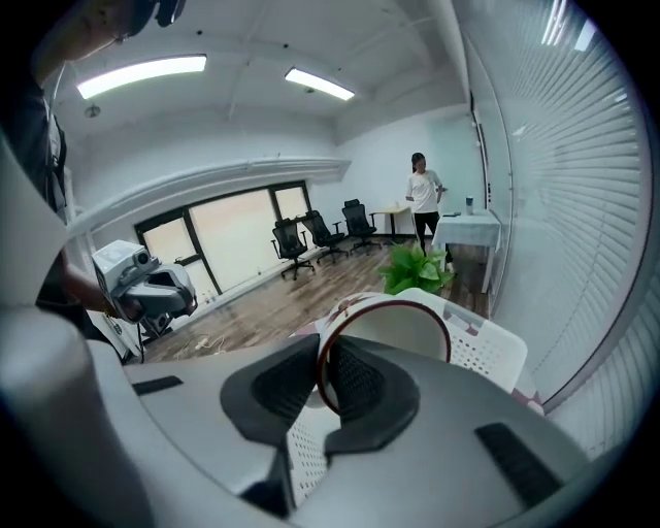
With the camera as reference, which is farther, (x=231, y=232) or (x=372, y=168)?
(x=372, y=168)

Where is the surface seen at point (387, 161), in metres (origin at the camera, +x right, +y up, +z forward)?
(1.326, 2.180, 2.998)

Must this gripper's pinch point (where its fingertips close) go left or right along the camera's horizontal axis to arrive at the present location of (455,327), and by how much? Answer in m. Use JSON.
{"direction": "right", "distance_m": 0.246}

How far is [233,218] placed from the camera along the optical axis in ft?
9.068

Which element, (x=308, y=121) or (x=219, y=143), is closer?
(x=219, y=143)

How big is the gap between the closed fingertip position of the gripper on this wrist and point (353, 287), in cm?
212.2

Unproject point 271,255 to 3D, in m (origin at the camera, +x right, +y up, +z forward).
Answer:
(-1.250, 0.105, 3.405)

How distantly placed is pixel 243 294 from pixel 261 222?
1543mm

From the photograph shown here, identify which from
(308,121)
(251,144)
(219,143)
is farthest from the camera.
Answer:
(308,121)

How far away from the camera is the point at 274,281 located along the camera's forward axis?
3.002 meters

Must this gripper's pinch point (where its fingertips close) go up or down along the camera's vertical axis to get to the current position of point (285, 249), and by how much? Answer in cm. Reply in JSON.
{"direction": "up", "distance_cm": 27.5}

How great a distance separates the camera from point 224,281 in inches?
108.50

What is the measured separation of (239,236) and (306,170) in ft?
6.956

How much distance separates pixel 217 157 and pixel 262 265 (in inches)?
90.00

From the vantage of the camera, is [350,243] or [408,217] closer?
[408,217]

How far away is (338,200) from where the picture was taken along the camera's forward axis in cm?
423.6

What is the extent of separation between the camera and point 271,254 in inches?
134.00

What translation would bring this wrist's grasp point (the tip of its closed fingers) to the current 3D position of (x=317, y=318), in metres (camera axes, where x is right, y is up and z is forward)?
(-0.111, -0.624, 1.639)

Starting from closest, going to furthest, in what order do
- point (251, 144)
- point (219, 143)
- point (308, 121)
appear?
point (219, 143) → point (251, 144) → point (308, 121)

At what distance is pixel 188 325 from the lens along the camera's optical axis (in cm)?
208.1

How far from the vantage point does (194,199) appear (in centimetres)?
207.4

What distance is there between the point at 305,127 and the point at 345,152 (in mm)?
1185

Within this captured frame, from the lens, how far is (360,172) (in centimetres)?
356.6

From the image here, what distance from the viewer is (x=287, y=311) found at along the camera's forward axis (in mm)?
1981

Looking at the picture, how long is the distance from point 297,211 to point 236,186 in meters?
1.541

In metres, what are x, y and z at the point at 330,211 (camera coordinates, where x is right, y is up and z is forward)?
(0.088, 1.297, 4.111)

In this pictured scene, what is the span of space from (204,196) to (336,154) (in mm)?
3379
